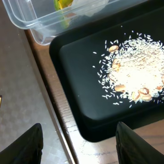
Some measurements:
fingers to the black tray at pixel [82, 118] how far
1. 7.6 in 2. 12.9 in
1. 7.6 in
